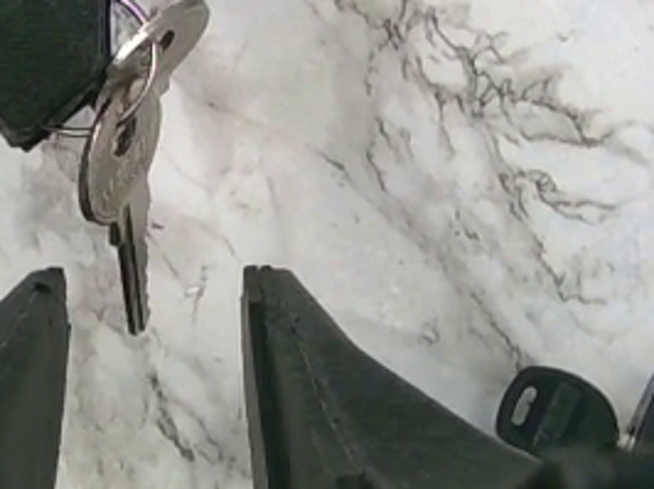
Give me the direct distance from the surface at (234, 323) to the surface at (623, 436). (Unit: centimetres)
Around 11.4 cm
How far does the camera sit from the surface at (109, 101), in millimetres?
Around 110 mm
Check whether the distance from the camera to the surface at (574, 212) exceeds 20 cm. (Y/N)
Y
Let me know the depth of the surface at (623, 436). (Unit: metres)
Around 0.276 m
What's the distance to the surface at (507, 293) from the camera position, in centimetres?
Around 29.9 cm
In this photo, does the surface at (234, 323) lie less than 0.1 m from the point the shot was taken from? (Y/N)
N
